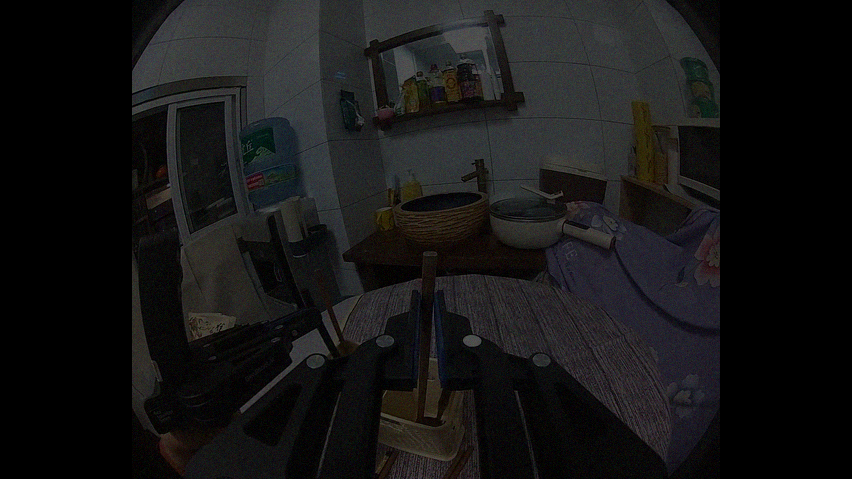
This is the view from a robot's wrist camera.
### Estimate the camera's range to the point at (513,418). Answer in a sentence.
The camera sees the point at (513,418) at a depth of 4.3 cm.

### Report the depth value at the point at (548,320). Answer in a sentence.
Along the camera's viewing axis, the point at (548,320) is 39.0 cm out.

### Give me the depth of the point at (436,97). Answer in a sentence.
Judging by eye, the point at (436,97) is 90.6 cm from the camera.

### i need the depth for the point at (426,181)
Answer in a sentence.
From the lens, the point at (426,181) is about 116.9 cm away.

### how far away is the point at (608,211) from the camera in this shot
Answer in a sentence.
Relative to the camera, the point at (608,211) sits at a depth of 61.5 cm.

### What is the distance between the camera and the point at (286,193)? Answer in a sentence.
Along the camera's viewing axis, the point at (286,193) is 85.7 cm out.

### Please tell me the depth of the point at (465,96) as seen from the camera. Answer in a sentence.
The distance between the lens and the point at (465,96) is 84.0 cm.

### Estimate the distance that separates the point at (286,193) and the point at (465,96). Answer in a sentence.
distance from the point at (286,193) to the point at (465,96) is roughly 89.4 cm

